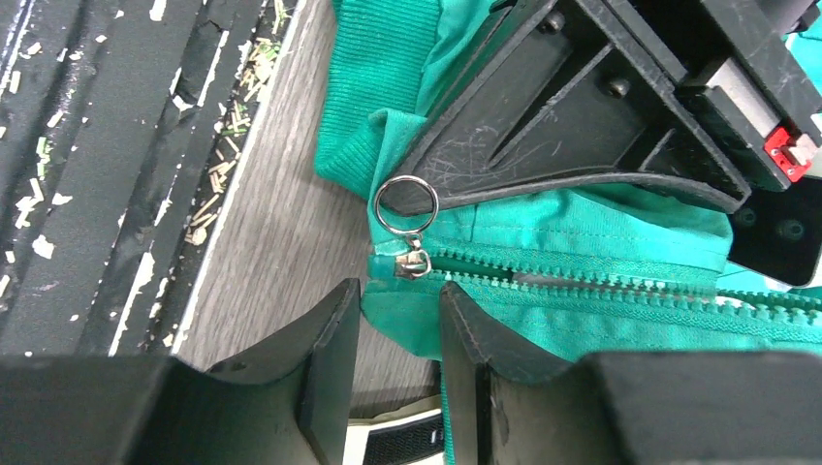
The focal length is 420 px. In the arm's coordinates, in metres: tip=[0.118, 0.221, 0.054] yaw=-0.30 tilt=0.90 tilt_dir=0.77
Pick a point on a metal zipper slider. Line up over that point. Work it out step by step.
Metal zipper slider: at (412, 263)
Spot straight below the gripper: (397, 288)
Offset right in the picture ≈ 0.001 m
Offset up in the picture ≈ 0.010 m
Picture right, in the arm's axes = (cos(yaw), sin(yaw)) = (cos(-0.30), sin(-0.30)) = (0.955, -0.296)
Picture up, in the arm's axes = (-sin(yaw), cos(yaw)) = (0.296, 0.955)
Move = offset right * picture right + offset up * picture up = 0.001 * (0.955, -0.296) + 0.010 * (0.296, 0.955) = (0.004, 0.009) m
Goal = tip + move = (0.118, 0.221) + (0.004, 0.009) = (0.122, 0.230) m
Length of the move = sqrt(0.004^2 + 0.009^2) = 0.010 m
Already lined up (within 0.02 m)? 0.010 < 0.02, so yes
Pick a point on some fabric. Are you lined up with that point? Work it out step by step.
Fabric: at (612, 237)
Spot straight below the gripper: (397, 288)
Offset right in the picture ≈ 0.055 m
Offset up in the picture ≈ 0.019 m
Picture right, in the arm's axes = (cos(yaw), sin(yaw)) = (cos(-0.30), sin(-0.30)) = (0.955, -0.296)
Picture up, in the arm's axes = (-sin(yaw), cos(yaw)) = (0.296, 0.955)
Move = offset right * picture right + offset up * picture up = 0.055 * (0.955, -0.296) + 0.019 * (0.296, 0.955) = (0.058, 0.002) m
Goal = tip + move = (0.118, 0.221) + (0.058, 0.002) = (0.176, 0.223) m
Length of the move = sqrt(0.058^2 + 0.002^2) = 0.058 m
Lined up (within 0.02 m)? 0.058 >= 0.02, so no
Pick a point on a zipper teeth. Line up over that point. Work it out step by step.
Zipper teeth: at (766, 312)
Spot straight below the gripper: (397, 288)
Offset right in the picture ≈ 0.080 m
Offset up in the picture ≈ -0.001 m
Picture right, in the arm's axes = (cos(yaw), sin(yaw)) = (cos(-0.30), sin(-0.30)) = (0.955, -0.296)
Picture up, in the arm's axes = (-sin(yaw), cos(yaw)) = (0.296, 0.955)
Move = offset right * picture right + offset up * picture up = 0.080 * (0.955, -0.296) + (-0.001) * (0.296, 0.955) = (0.076, -0.025) m
Goal = tip + move = (0.118, 0.221) + (0.076, -0.025) = (0.194, 0.196) m
Length of the move = sqrt(0.076^2 + (-0.025)^2) = 0.080 m
Already lined up (within 0.02 m)? 0.080 >= 0.02, so no
